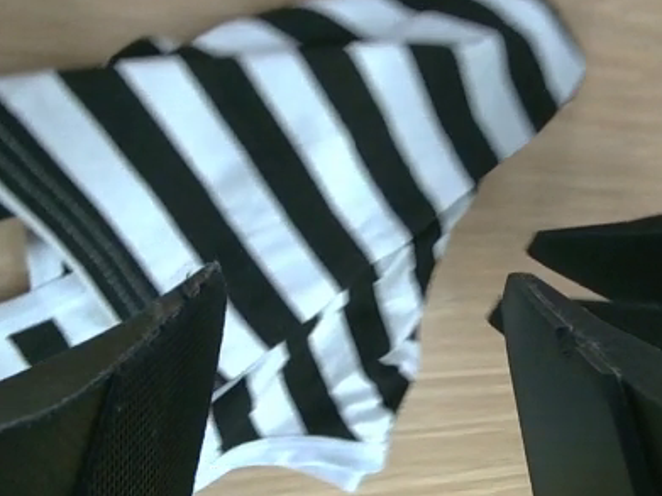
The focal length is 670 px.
Give the lateral move that would center the gripper on the striped cloth @ (308, 148). Answer in a sentence.
=> The lateral shift required before the jaws line up with the striped cloth @ (308, 148) is 2.6 centimetres left.
Distance from the jaw tips to the striped cloth @ (308, 148) along the approach axis? Answer in a sentence.
=> The remaining forward travel before the fingers are even with the striped cloth @ (308, 148) is 10.6 centimetres.
